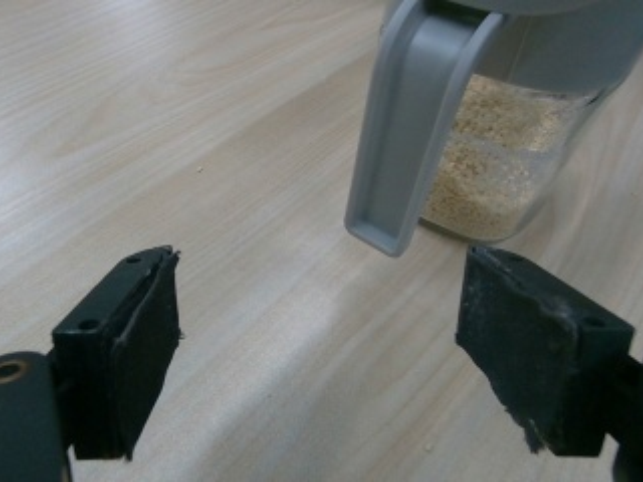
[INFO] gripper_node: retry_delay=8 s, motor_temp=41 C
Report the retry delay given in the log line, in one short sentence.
The retry delay is 8 s.

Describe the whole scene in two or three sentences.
A clear container with a grey top and handle stands on a pale wood-grain surface, partly filled with small beige grains. Two black gripper jaws reach in from the lower left and right, with open space between them.

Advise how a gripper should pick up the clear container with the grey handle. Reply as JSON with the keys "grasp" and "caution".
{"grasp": "Close the jaws on either side of the grey handle and lift slowly", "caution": "Keep it upright so the grains inside don't spill"}

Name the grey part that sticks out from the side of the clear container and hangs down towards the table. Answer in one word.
Handle

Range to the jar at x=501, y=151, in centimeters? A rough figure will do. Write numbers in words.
fifteen centimetres

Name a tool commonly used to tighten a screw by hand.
A screwdriver

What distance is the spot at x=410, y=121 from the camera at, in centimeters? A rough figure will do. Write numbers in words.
twelve centimetres

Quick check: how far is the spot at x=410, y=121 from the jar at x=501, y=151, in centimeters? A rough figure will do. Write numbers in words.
five centimetres

